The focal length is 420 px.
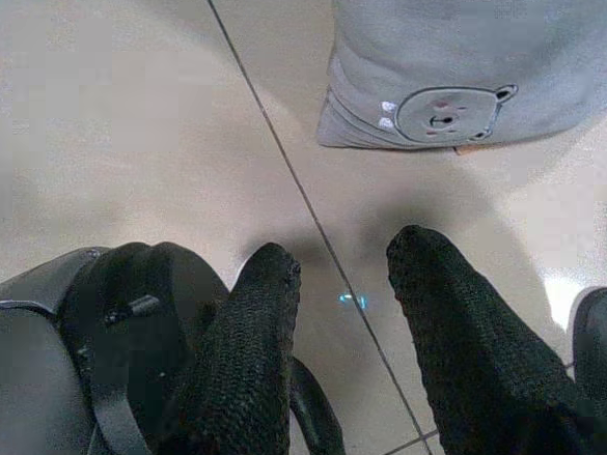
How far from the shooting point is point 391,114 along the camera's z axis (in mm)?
326

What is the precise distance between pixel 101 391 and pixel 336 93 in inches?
12.39

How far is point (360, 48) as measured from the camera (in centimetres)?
29.2

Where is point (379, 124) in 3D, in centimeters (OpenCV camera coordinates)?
(6.3, -8.5, 35.0)

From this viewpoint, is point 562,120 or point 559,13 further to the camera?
point 562,120

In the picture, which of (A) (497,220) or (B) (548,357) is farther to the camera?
(A) (497,220)

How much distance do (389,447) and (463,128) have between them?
1.085 feet

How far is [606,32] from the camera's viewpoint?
0.244m

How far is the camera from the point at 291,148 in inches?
17.47

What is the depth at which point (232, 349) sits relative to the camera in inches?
2.55

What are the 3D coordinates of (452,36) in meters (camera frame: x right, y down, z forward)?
(0.088, -0.113, 0.249)

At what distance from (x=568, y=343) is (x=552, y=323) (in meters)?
0.023

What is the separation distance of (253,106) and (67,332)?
35.0 cm

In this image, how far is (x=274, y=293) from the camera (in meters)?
0.079

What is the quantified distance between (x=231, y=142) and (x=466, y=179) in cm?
24.7

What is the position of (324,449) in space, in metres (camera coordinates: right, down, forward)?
(0.020, 0.216, 0.407)

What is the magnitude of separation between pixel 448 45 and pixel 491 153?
0.625 feet

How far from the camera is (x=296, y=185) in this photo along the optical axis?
17.60 inches

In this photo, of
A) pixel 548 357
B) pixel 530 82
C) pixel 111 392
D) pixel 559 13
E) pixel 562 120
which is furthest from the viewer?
pixel 562 120

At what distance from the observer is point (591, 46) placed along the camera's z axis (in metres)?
0.251

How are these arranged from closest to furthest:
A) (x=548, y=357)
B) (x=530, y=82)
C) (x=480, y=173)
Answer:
(x=548, y=357), (x=530, y=82), (x=480, y=173)

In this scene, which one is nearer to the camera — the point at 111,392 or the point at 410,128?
the point at 111,392

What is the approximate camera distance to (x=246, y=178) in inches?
18.10
